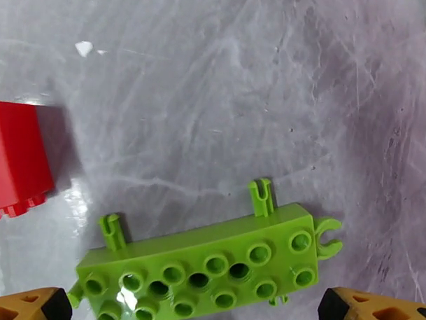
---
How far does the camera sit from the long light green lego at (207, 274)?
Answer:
It's roughly 4.0 inches from the lens.
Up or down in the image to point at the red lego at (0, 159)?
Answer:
In the picture, up.
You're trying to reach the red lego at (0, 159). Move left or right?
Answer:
It's left for the red lego at (0, 159).
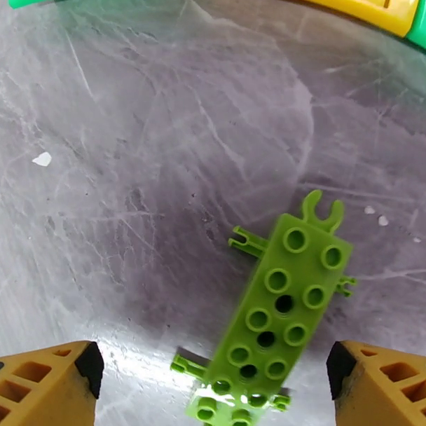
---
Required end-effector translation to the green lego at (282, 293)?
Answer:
Travel 0.9 inches right, 0.6 inches up and 0.7 inches forward.
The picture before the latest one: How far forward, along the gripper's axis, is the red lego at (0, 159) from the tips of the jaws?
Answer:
Looks like 0.8 inches.
